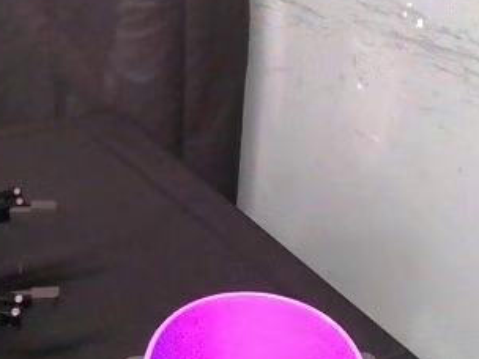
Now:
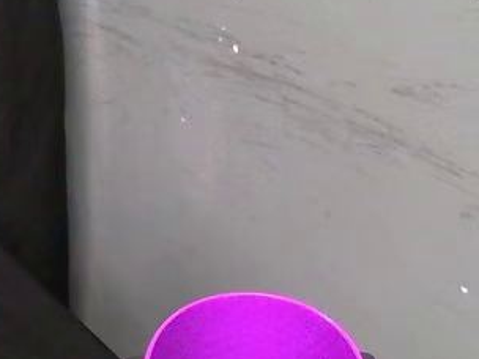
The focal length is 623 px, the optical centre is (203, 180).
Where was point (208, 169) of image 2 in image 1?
[381, 132]
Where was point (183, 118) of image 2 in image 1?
[360, 85]
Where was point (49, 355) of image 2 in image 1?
[267, 271]
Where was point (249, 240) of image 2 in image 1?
[417, 197]
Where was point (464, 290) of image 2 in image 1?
out of view
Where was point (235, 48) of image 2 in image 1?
[419, 22]
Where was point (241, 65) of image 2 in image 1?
[424, 38]
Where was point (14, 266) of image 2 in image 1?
[226, 202]
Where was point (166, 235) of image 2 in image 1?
[332, 190]
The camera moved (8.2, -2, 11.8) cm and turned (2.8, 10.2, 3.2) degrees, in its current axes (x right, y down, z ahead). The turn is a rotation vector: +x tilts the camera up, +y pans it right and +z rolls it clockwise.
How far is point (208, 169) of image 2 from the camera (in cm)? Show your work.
Match in image 1: (381, 132)
Lens distortion: small
With the camera's turn undone = (381, 132) rotated by (-2.8, -10.2, -3.2) degrees = (263, 157)
Shift in x = 263 - 208 = 55 px
Pixels from centre = 263 - 203 = 60 px
Depth = (focal length * move right - pixels from centre * move ahead) / shift = (623 * 8.2 - 60 * 11.8) / 55 = (5108.6 - 708) / 55 = 4400.6 / 55 = 80.0 cm
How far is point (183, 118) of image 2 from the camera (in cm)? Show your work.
Match in image 1: (360, 85)
Lens distortion: small
With the camera's turn undone = (360, 85) rotated by (-2.8, -10.2, -3.2) degrees = (241, 113)
Shift in x = 241 - 183 = 58 px
Pixels from centre = 241 - 203 = 38 px
Depth = (focal length * move right - pixels from centre * move ahead) / shift = (623 * 8.2 - 38 * 11.8) / 58 = (5108.6 - 448.4) / 58 = 4660.2 / 58 = 80.3 cm
